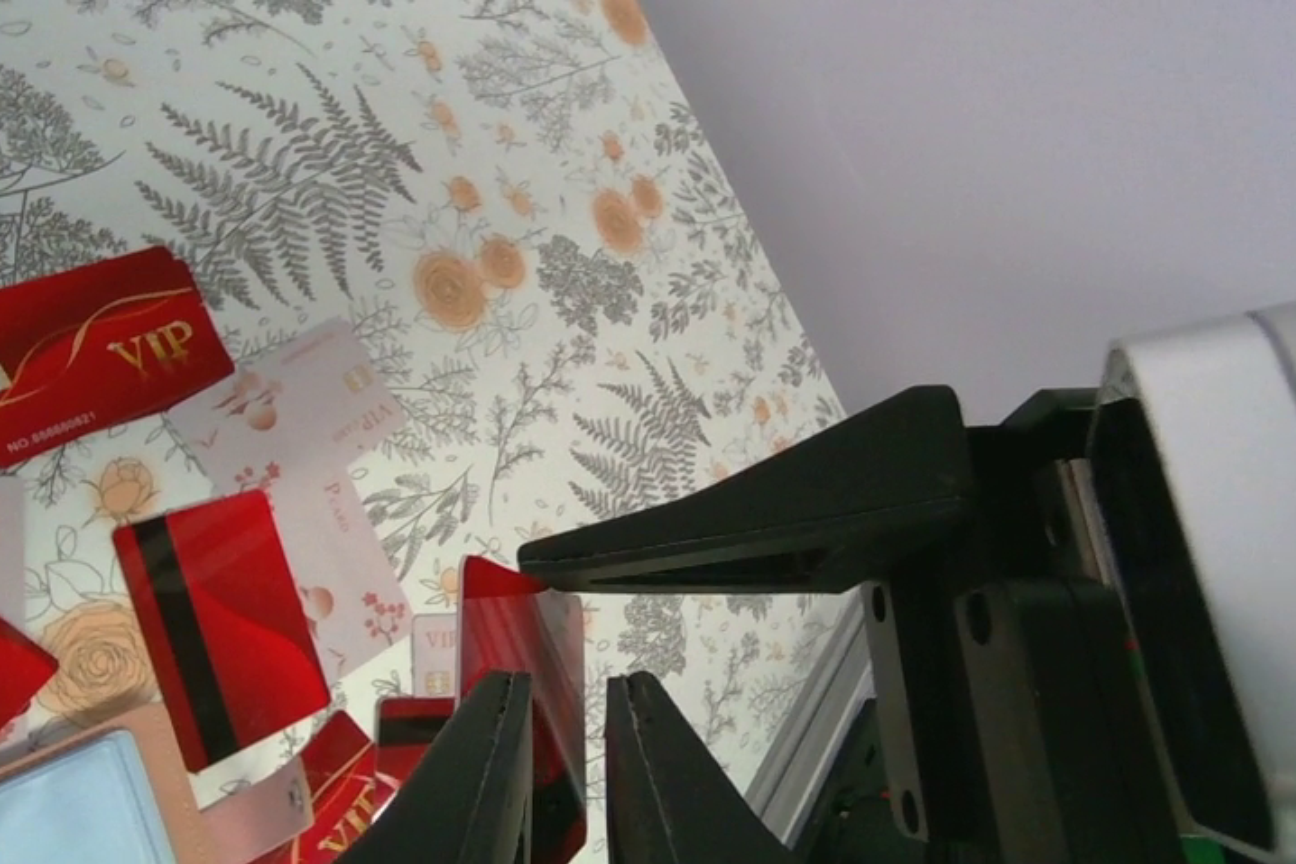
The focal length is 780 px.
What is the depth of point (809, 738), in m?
0.482
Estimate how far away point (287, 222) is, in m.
0.329
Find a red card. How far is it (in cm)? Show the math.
Location: (67, 352)
Edge pixels: (45, 279), (99, 428)
Size in pixels = √((99 - 45)² + (428 - 279)²) = 158 px
Physical size ≈ 5.3 cm
Depth = focal length · physical size / size in pixels = 780 · 5.3 / 158 = 26.2 cm
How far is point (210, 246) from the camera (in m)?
0.303
